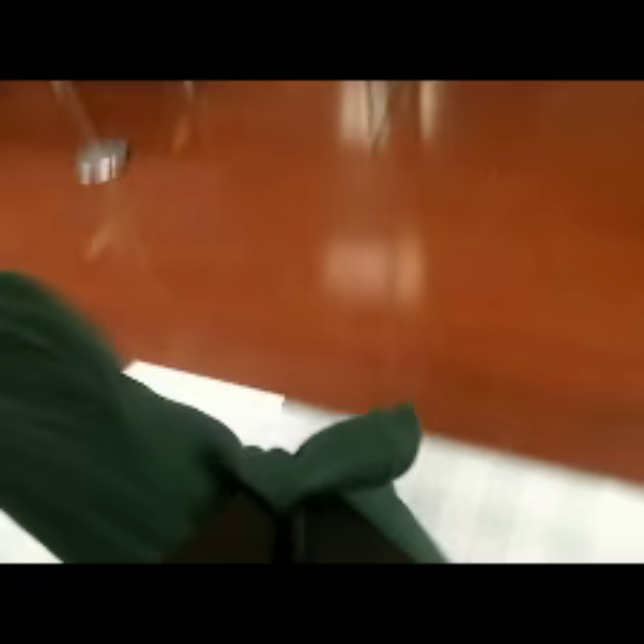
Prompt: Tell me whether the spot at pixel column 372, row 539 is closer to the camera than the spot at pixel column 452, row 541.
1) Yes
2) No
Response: 1

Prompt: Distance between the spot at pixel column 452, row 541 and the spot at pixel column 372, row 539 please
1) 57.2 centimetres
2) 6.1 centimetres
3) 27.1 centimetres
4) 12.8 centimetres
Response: 1

